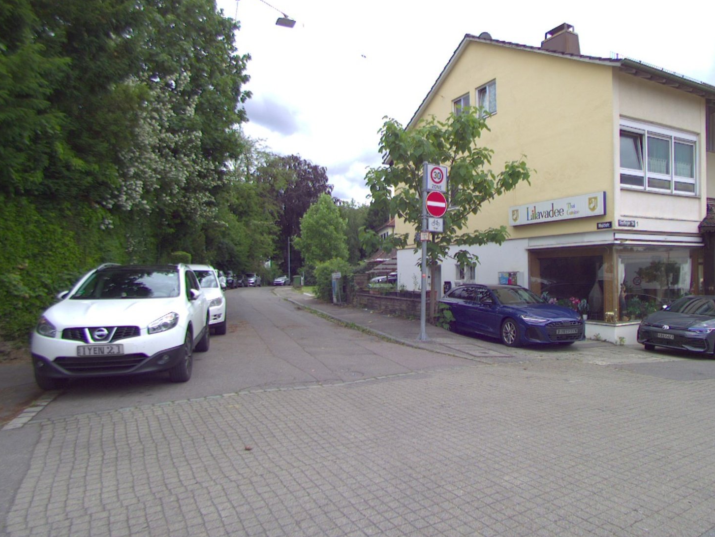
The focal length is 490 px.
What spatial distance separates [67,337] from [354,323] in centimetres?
883

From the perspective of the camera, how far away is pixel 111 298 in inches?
268

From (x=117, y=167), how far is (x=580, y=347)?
11149 mm

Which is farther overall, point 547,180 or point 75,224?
point 547,180

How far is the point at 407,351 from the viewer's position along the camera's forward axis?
9719 millimetres

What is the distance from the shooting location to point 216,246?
4093 centimetres

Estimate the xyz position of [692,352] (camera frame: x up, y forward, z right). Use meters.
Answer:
(-1.99, 11.62, 8.35)

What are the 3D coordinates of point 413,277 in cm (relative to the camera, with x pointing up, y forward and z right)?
(-39, 2129, 249)

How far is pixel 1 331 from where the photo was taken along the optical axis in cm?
833

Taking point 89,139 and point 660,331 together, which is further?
point 660,331

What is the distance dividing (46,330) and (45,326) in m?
0.08

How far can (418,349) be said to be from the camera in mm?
9818

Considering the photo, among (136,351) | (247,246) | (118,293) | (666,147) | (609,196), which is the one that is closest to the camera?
(136,351)

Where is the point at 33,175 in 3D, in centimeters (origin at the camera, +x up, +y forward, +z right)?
(146, 832, -525)

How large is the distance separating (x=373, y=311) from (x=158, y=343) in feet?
36.2

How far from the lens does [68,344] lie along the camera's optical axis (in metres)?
5.93

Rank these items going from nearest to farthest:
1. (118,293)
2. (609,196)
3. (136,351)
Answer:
1. (136,351)
2. (118,293)
3. (609,196)

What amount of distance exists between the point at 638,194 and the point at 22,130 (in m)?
13.6

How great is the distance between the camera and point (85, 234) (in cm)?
1019

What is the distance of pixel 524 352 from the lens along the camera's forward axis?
10291 millimetres

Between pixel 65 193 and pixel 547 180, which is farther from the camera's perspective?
pixel 547 180

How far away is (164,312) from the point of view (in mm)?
6420

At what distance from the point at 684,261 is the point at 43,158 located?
648 inches
